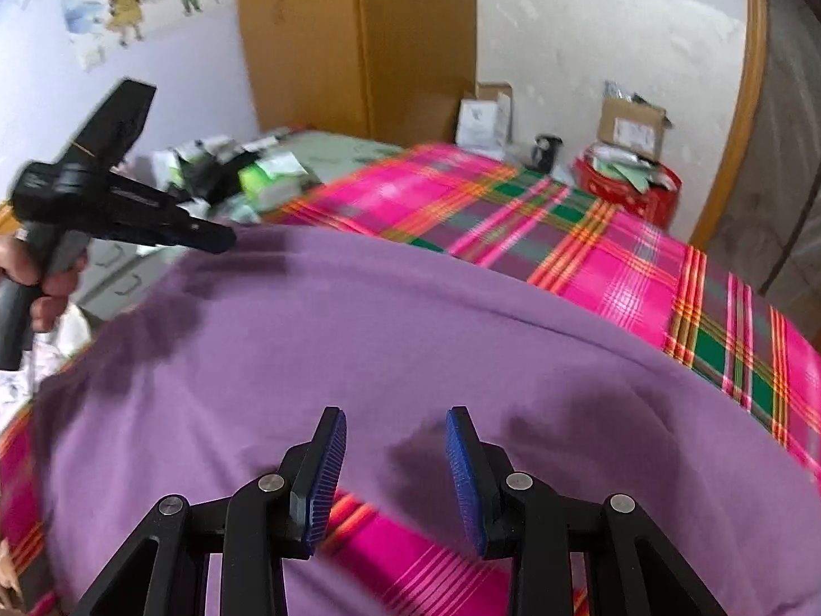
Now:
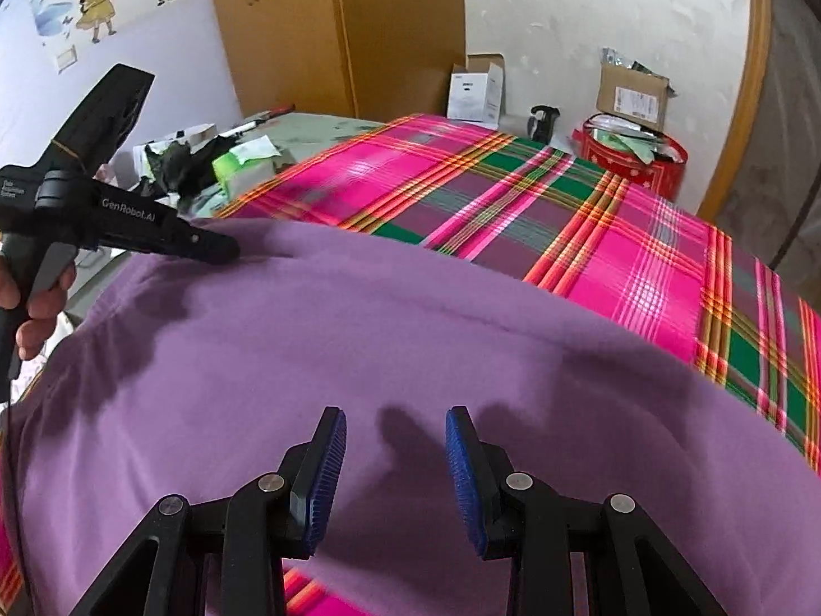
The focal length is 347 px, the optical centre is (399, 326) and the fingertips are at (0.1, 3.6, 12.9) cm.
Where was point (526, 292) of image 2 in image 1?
[526, 290]
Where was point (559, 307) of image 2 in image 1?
[551, 302]
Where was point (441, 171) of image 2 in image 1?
[456, 196]
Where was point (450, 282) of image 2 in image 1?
[455, 278]
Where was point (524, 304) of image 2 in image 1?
[524, 299]
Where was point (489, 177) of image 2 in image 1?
[496, 203]
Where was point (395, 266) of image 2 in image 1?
[404, 264]
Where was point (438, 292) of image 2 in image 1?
[443, 287]
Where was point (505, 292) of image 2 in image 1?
[506, 286]
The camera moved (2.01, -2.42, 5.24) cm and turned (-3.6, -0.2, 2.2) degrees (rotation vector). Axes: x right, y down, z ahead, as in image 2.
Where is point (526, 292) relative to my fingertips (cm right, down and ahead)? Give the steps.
Same point in image 1: (526, 290)
Lens distortion: small
Without the rotation = (526, 290) rotated by (3.6, 0.2, -2.2) degrees = (527, 263)
Shift in y = 263 - 292 = -29 px
Pixels from centre = 263 - 326 = -63 px
Depth = (focal length · move down - pixels from centre · move ahead) / shift = (347 · (-2.42) - (-63) · 5.24) / (-29) = (-839.74 - (-330.12)) / (-29) = -509.62 / (-29) = 17.6 cm
Right of the camera ≈ 6.8 cm
Down from the camera ≈ -1.9 cm
From the fingertips = (right, down, depth) - fingertips = (6.8, -1.9, 17.6) - (0.1, 3.6, 12.9) = (6.7, -5.5, 4.7) cm
Between the fingers? no
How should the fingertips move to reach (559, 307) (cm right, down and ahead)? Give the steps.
Same point in image 1: (551, 302)
Lens distortion: small
Without the rotation = (551, 302) rotated by (3.6, 0.2, -2.2) degrees = (552, 274)
Shift in y = 274 - 307 = -33 px
Pixels from centre = 274 - 326 = -52 px
Depth = (focal length · move down - pixels from centre · move ahead) / shift = (347 · (-2.42) - (-52) · 5.24) / (-33) = (-839.74 - (-272.48)) / (-33) = -567.26 / (-33) = 17.2 cm
Right of the camera ≈ 8.6 cm
Down from the camera ≈ -1.0 cm
From the fingertips = (right, down, depth) - fingertips = (8.6, -1.0, 17.2) - (0.1, 3.6, 12.9) = (8.5, -4.6, 4.3) cm
Between the fingers? no
